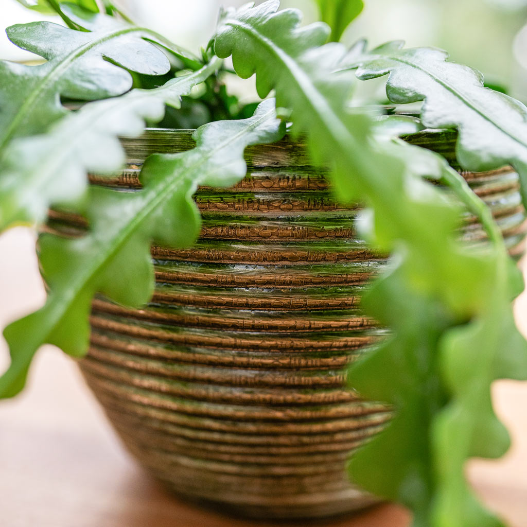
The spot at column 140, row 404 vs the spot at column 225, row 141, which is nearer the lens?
The spot at column 225, row 141.

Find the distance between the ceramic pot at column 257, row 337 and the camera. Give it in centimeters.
27.1 centimeters.

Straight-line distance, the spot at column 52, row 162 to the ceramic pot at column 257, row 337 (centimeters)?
9.6 centimeters.

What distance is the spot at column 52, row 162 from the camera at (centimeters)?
21.5 centimeters.

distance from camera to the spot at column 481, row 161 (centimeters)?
23.8 centimeters.

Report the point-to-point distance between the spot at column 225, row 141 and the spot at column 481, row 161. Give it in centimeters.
8.1 centimeters.

